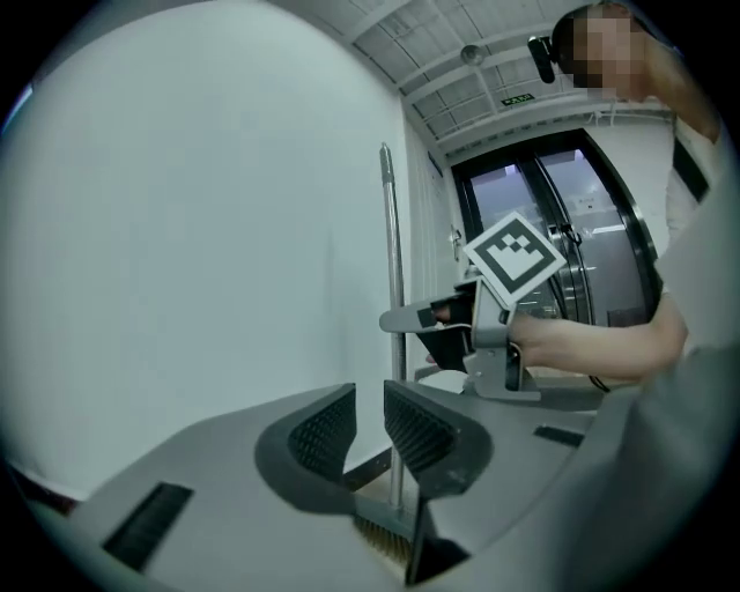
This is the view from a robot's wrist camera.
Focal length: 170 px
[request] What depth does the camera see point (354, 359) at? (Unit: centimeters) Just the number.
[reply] 43.5
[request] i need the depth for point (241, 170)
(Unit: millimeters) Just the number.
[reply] 257
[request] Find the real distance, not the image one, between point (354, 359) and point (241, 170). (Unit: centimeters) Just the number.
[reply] 50.4
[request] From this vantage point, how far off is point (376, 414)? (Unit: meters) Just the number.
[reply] 0.475
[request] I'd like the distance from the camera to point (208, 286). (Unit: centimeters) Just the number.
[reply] 22.1
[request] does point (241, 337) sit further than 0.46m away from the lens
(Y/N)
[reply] N
